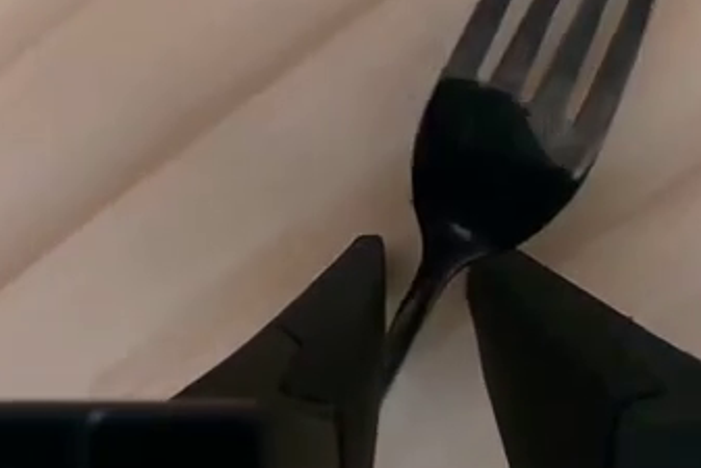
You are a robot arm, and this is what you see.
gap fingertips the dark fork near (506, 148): 1.0 inches
